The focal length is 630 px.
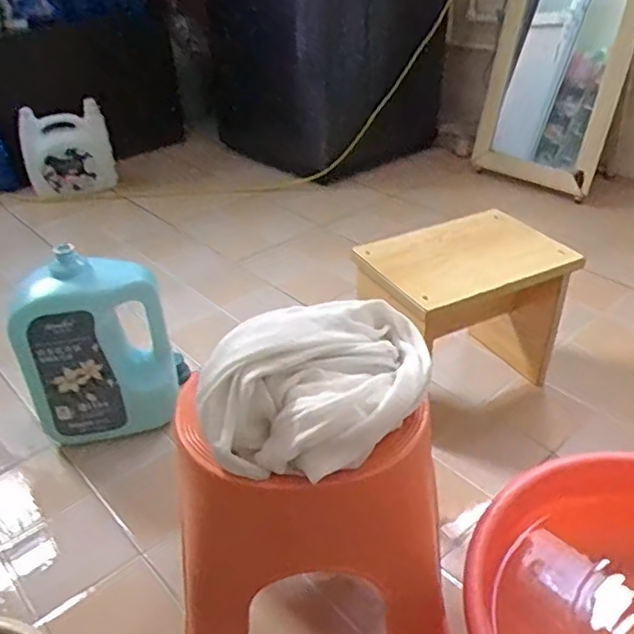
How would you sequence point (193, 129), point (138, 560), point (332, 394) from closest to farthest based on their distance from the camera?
1. point (332, 394)
2. point (138, 560)
3. point (193, 129)

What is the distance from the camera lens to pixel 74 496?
3.562 feet

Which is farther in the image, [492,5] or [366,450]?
[492,5]

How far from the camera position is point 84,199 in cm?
187.4

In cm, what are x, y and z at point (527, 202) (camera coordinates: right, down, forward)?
(64.2, -34.9, 192.9)

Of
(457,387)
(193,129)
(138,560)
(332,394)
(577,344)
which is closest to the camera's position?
(332,394)

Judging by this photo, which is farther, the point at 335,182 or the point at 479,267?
the point at 335,182

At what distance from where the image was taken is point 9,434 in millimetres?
1089

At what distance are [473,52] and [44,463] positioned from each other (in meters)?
1.925

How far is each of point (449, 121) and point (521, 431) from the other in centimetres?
145.9

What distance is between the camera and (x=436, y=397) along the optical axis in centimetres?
113.0

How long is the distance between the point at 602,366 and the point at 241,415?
929mm

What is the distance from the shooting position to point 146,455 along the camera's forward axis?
1098mm

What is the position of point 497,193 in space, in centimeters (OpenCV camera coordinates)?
(56.9, -39.0, 199.6)

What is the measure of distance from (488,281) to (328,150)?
1126mm

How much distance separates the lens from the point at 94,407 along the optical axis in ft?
3.432

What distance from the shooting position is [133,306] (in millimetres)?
1002

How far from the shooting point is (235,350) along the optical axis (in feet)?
1.928

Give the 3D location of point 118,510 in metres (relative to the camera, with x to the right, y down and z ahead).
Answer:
(-0.346, 0.337, 1.103)

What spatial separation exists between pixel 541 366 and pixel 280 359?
74.8 cm

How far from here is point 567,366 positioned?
1256 mm

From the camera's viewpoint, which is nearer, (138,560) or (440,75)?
(138,560)

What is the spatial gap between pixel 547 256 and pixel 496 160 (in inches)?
42.60
